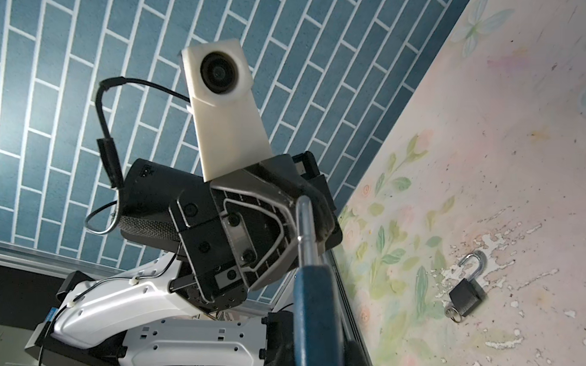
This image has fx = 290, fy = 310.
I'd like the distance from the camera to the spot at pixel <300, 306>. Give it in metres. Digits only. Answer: 0.081
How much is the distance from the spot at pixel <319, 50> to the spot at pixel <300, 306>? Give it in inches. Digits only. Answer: 22.5
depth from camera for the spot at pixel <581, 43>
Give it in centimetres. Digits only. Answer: 31.1
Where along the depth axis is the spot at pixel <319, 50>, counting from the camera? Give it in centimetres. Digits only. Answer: 57.8
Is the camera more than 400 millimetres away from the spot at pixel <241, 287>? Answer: no
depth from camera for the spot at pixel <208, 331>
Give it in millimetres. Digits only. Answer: 427
